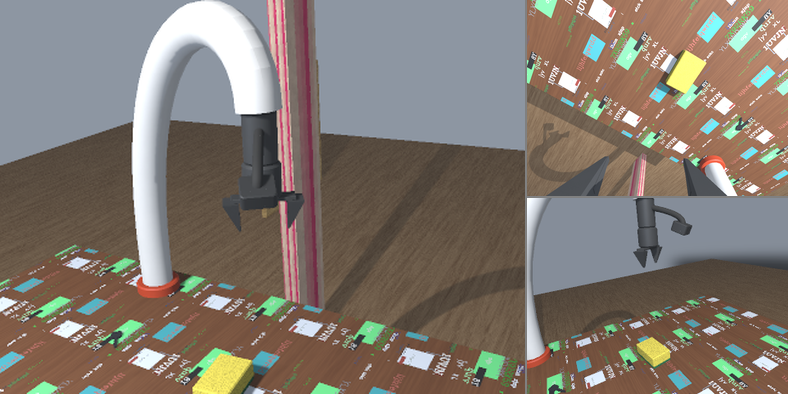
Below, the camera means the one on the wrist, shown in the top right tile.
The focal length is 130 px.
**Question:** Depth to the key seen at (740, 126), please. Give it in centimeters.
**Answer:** 41.6 centimeters.

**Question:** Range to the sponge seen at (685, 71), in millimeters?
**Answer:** 311 millimeters.

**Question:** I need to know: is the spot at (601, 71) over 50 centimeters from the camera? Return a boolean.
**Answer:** False

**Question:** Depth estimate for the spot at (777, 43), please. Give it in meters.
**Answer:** 0.319 meters.

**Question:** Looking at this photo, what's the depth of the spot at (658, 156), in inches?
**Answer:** 67.7 inches.

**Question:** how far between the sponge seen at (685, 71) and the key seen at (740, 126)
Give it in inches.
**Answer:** 10.9 inches.

